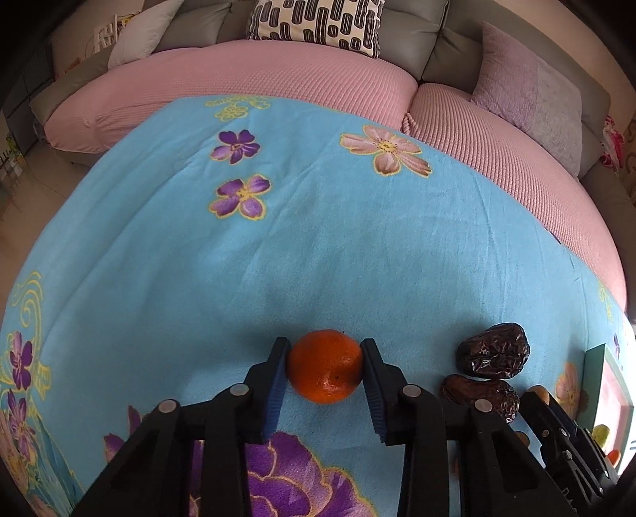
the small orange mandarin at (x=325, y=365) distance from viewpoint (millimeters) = 99
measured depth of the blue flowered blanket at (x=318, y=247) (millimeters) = 147
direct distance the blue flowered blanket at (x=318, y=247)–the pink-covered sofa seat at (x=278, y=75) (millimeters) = 344
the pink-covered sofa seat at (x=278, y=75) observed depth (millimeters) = 284
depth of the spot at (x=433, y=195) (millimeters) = 184
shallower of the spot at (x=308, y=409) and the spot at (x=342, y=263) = spot at (x=308, y=409)
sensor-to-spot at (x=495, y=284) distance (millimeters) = 158
